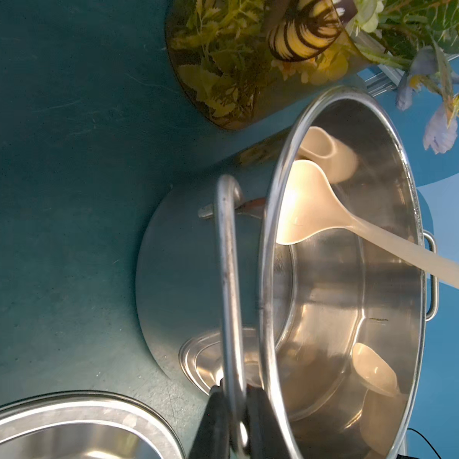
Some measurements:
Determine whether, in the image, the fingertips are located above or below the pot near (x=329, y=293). Below
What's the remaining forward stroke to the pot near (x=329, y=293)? 0.207 meters
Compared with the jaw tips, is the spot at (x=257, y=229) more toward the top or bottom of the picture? Top
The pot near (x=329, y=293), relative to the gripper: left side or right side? Right
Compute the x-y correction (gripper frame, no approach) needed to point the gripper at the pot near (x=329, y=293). 0.113 meters to the right; 0.127 meters down
